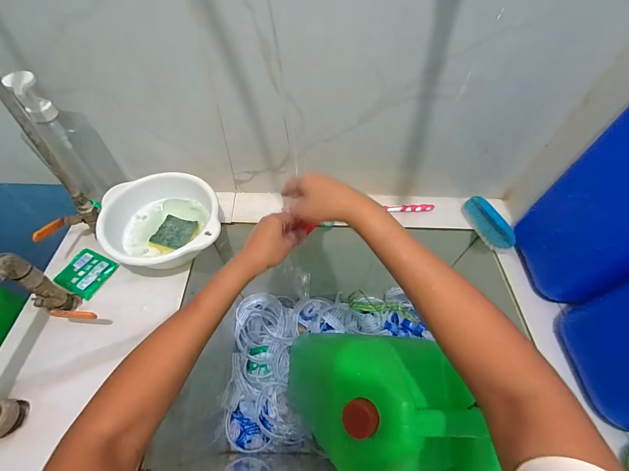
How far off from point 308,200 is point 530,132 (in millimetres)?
470

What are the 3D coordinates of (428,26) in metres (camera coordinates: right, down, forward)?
(0.152, -0.282, 0.411)

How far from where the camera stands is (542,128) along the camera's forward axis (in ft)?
1.828

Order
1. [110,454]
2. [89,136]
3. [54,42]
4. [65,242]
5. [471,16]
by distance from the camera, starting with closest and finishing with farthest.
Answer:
[110,454] < [54,42] < [471,16] < [89,136] < [65,242]

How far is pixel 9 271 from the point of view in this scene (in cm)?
39.0

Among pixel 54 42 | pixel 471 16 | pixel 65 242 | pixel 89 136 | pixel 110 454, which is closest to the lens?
pixel 110 454

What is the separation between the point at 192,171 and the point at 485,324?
57.8cm

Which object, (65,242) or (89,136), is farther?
(65,242)

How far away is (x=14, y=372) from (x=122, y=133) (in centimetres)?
41.5

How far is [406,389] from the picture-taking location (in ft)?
1.234

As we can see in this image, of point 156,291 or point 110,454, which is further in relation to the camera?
point 156,291

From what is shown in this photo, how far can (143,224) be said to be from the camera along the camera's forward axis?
1.911 ft

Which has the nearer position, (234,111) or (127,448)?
(127,448)

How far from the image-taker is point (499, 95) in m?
0.537

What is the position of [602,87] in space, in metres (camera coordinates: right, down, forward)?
(0.428, -0.223, 0.473)

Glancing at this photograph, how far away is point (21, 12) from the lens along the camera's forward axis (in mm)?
371

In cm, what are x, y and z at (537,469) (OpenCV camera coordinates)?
(14.0, 14.7, 20.6)

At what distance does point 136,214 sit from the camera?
0.581 m

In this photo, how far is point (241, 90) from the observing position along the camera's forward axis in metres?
0.481

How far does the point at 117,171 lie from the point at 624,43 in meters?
0.848

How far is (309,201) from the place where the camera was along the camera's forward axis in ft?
1.194

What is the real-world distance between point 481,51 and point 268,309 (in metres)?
0.746

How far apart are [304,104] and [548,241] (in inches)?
18.71
